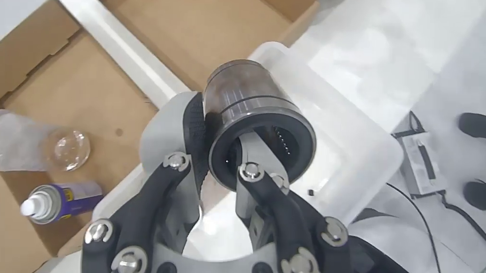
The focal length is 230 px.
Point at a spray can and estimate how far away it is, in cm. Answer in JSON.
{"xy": [48, 204], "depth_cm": 24.8}
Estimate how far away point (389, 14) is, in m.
0.370
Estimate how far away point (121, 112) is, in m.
0.371
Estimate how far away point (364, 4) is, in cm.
37.8
